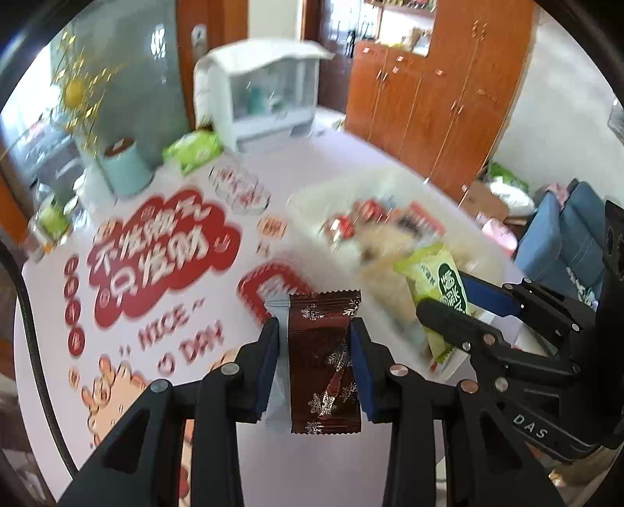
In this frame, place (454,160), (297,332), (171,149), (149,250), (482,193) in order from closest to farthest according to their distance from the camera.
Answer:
1. (297,332)
2. (149,250)
3. (171,149)
4. (482,193)
5. (454,160)

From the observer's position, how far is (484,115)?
1.013 metres

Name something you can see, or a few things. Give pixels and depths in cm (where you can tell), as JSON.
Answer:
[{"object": "teal canister", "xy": [124, 167], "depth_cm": 38.5}, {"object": "blue sofa", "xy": [562, 233]}, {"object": "table", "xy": [312, 167], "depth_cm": 52.1}, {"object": "green pack", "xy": [193, 150], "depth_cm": 46.8}, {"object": "pale tray", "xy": [307, 203], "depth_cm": 35.2}]

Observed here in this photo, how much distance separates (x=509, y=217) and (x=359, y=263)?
4.718 feet

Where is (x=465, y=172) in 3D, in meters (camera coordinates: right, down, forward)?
(1.118, -0.658, 1.371)

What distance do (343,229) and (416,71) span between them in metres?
1.698

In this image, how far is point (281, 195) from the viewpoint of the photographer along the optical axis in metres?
0.455

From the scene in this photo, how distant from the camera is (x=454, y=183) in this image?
1492 mm

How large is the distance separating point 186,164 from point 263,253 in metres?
0.319

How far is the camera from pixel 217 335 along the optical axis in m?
0.289

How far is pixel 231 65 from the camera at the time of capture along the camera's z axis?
0.315 metres

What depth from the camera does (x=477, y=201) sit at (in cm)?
122.5

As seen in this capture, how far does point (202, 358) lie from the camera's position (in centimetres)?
26.9

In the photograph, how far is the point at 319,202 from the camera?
0.365 metres

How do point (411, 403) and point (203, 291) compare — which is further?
point (203, 291)

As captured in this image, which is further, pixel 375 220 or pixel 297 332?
pixel 375 220

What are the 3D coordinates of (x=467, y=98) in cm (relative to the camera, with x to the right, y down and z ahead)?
(102.9, -108.6, 102.6)

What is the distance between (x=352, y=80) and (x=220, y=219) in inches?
79.66
